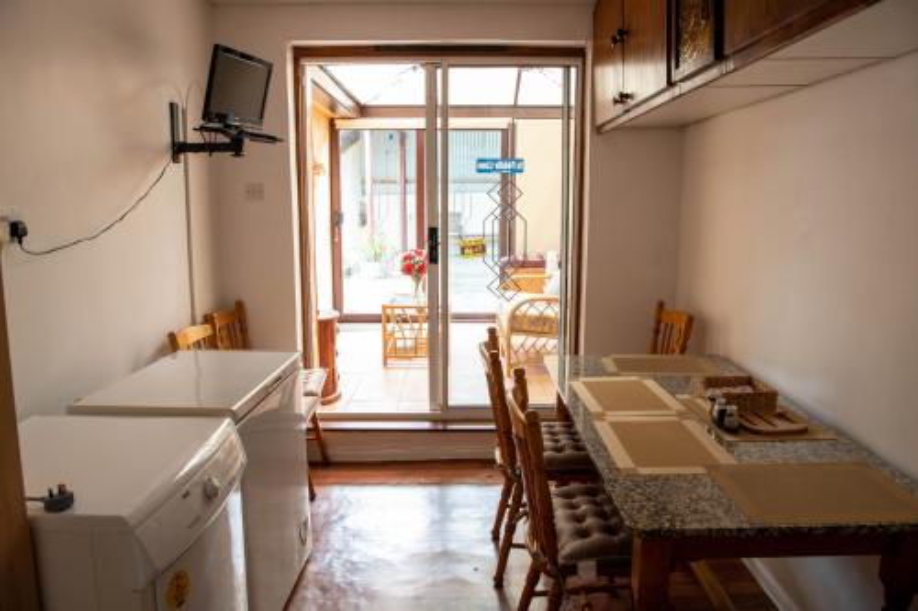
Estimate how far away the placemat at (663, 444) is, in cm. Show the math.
Endpoints: (593, 422), (733, 461)
Physical span: about 41.1 cm
Span in the image = sqrt((733 - 593)^2 + (461 - 422)^2) = 145 px
Focal length: about 680 px
Depth = focal length * physical span / span in the image = 680 * 41.1 / 145 = 192.7 cm
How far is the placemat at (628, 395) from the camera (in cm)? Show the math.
Endpoints: (571, 383), (684, 410)
Physical span: about 40.6 cm
Span in the image = sqrt((684 - 571)^2 + (410 - 383)^2) = 116 px
Depth = focal length * physical span / span in the image = 680 * 40.6 / 116 = 238.0 cm
